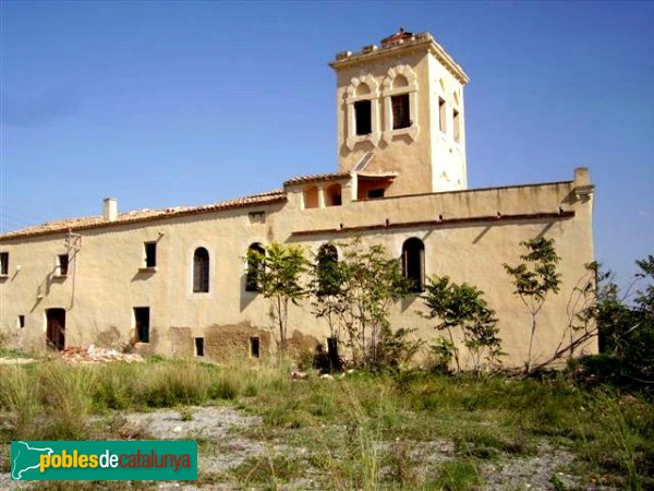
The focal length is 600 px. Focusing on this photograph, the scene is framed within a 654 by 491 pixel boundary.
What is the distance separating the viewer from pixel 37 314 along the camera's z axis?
26.6 metres

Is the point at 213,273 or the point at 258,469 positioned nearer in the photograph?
the point at 258,469

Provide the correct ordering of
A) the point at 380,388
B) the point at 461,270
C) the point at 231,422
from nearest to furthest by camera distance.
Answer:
the point at 231,422 → the point at 380,388 → the point at 461,270

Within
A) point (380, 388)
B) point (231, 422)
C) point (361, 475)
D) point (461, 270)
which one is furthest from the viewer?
point (461, 270)

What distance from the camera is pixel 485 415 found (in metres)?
10.3

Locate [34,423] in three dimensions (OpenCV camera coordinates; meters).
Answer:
(-4.03, 2.46, 8.28)

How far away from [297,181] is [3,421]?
40.1 feet

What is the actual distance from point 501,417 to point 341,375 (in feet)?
18.8

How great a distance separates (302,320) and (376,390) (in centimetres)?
736

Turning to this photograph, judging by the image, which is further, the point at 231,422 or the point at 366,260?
the point at 366,260

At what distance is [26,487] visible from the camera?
6.12m

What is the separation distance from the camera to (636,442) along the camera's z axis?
7738 millimetres

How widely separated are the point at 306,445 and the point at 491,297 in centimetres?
970

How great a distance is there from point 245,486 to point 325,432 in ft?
8.52

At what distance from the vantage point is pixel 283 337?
19.1 m

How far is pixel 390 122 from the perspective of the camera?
2166cm

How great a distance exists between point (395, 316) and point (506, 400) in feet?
21.4

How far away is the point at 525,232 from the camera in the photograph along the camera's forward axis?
52.7ft

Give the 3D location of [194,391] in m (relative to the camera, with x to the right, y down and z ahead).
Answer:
(-2.57, 2.82, 11.65)

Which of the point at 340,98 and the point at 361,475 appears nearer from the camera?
the point at 361,475

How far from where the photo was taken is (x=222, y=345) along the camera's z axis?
20.7 meters

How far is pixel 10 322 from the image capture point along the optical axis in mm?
27500

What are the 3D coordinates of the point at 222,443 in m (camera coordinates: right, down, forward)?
(-1.43, 2.71, 8.24)
